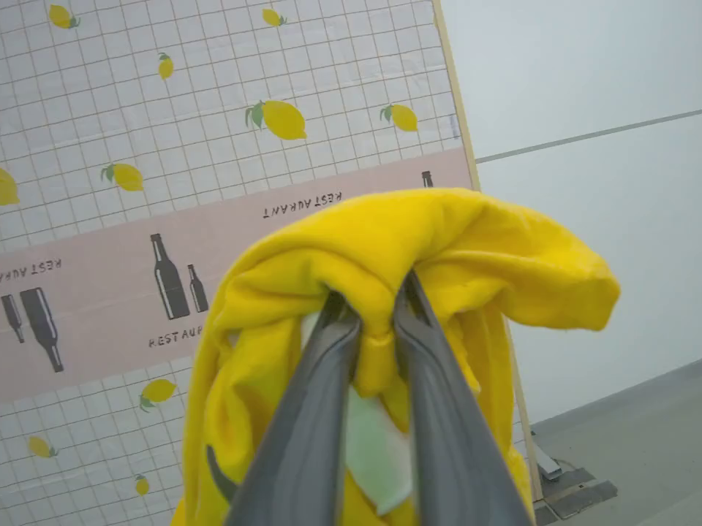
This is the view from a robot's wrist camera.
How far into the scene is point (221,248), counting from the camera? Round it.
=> about 0.78 m
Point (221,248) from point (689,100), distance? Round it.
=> about 1.48 m
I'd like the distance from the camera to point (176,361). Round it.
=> about 0.79 m
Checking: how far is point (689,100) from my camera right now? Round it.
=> about 1.05 m
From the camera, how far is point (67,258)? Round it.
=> about 0.74 m
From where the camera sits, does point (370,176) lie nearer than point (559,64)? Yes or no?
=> yes
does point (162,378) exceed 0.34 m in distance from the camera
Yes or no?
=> yes
